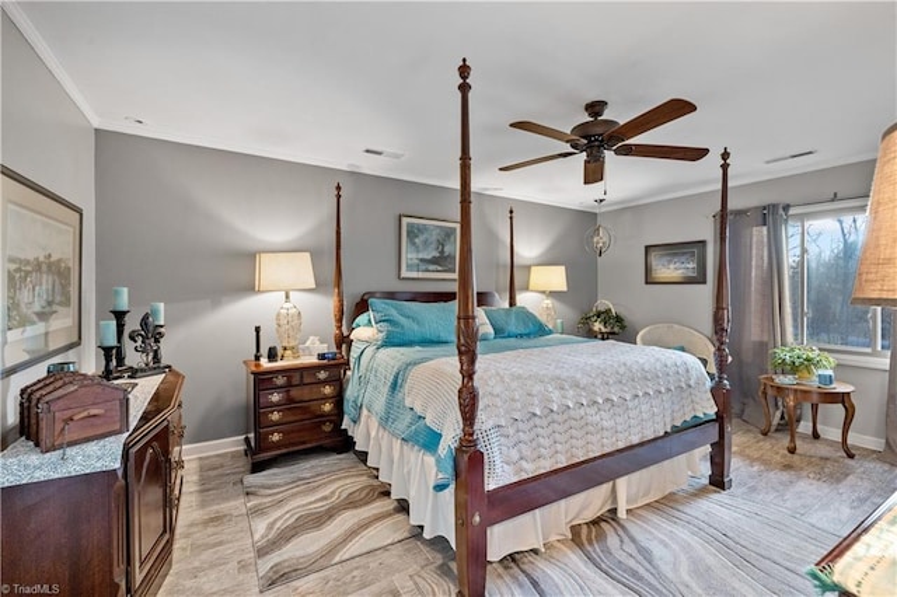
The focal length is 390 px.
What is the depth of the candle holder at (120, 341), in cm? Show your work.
Opposite edges: (118, 310), (124, 370)
Real size ≈ 34.6 cm
Size in the image = √((124 − 118)² + (370 − 310)²) = 60 px
Depth = focal length × real size / size in the image = 390 × 34.6 / 60 = 224.9 cm
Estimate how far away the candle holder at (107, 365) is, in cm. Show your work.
Opposite edges: (107, 346), (107, 380)
Real size ≈ 18.6 cm
Size in the image = 380 − 346 = 34 px
Depth = focal length × real size / size in the image = 390 × 18.6 / 34 = 213.4 cm
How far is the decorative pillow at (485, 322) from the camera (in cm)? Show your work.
Opposite edges: (481, 307), (486, 340)
Real size ≈ 30.0 cm
Size in the image = √((486 − 481)² + (340 − 307)²) = 33 px
Depth = focal length × real size / size in the image = 390 × 30.0 / 33 = 354.5 cm
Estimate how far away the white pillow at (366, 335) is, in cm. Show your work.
Opposite edges: (349, 334), (379, 334)
Real size ≈ 24.9 cm
Size in the image = 379 − 349 = 30 px
Depth = focal length × real size / size in the image = 390 × 24.9 / 30 = 323.7 cm
